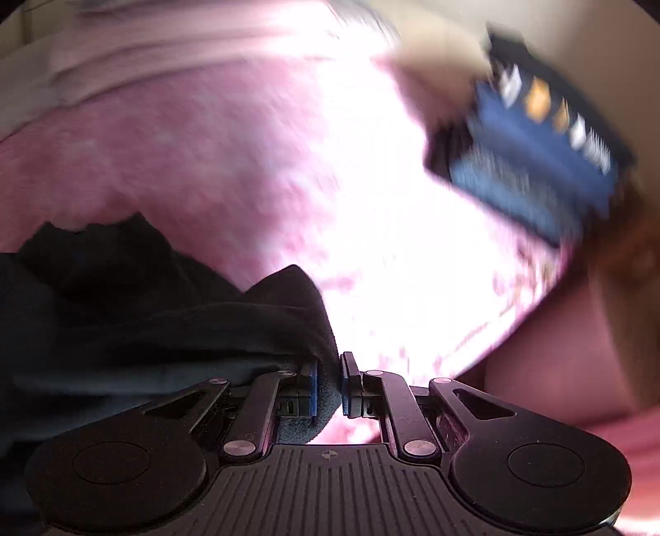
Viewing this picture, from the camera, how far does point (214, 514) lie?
3.8 centimetres

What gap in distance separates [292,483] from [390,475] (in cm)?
1.9

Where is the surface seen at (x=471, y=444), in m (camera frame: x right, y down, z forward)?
(0.033, 0.036, 0.055)

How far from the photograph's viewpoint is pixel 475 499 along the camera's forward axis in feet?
0.129

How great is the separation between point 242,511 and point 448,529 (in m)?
0.034

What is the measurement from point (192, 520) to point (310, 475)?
25mm

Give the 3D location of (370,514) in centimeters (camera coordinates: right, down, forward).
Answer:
(0.8, 3.9, 4.0)

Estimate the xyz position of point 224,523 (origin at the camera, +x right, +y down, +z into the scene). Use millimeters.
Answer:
(-16, 40, 37)

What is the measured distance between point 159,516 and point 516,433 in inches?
3.01

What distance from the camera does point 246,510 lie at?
0.040 meters

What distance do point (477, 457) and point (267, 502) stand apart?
4.3 centimetres

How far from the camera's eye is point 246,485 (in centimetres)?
4.7

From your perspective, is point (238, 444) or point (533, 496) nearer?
point (533, 496)

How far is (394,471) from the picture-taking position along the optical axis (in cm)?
5.1

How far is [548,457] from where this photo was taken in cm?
4.5

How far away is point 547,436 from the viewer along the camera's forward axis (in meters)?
0.051

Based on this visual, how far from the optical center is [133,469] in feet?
0.145

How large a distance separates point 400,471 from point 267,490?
0.026 metres

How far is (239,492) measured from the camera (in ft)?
0.146
